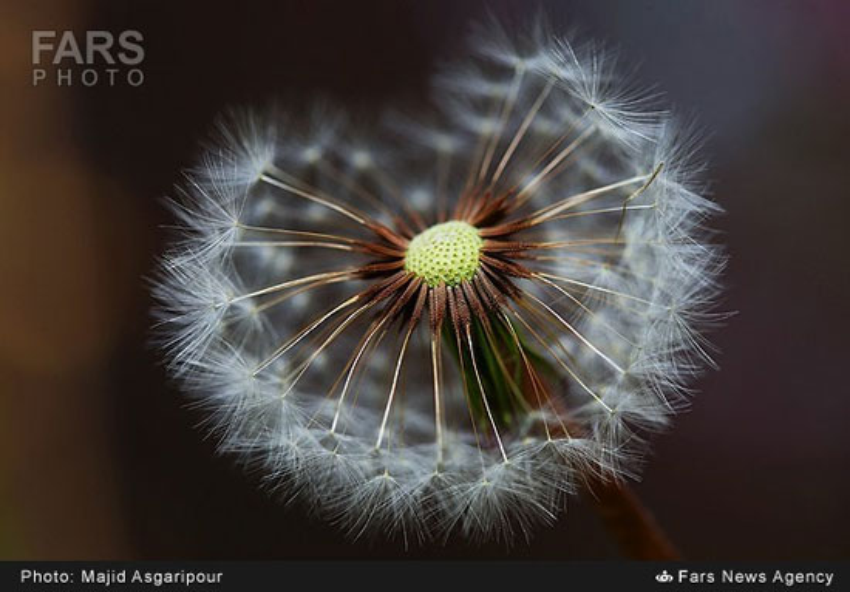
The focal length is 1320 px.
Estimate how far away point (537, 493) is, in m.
0.093
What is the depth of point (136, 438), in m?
0.135
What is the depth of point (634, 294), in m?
0.101
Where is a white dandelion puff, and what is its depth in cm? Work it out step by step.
Position in the image: (447, 294)
Endpoints: (173, 373), (716, 206)
Size in pixels = √((716 − 173)² + (373 − 206)²) = 568 px
Real size ≈ 4.3 cm
Depth = focal length × real size / size in pixels = 1320 × 4.3 / 568 = 10.0 cm
